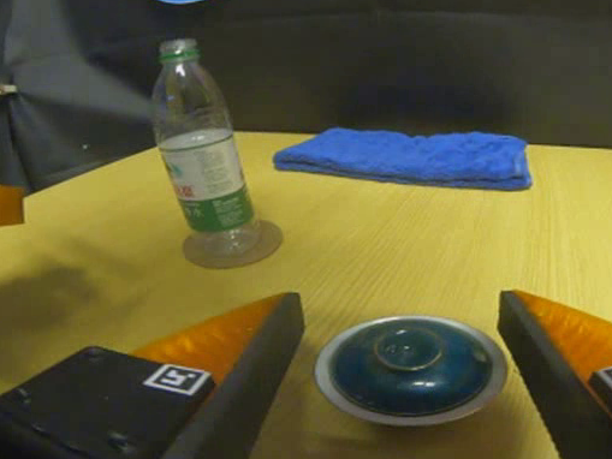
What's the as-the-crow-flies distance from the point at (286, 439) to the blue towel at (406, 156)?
About 0.428 meters.
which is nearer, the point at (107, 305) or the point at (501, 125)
The point at (107, 305), it seems.
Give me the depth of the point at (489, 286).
I'd estimate 0.256 meters.
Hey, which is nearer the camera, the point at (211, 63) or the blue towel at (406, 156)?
The blue towel at (406, 156), it seems.
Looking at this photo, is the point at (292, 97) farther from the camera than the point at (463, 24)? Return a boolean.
True
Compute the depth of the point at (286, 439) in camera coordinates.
Estimated at 0.173 meters.
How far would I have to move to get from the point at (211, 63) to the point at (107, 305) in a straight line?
Around 0.575 meters.
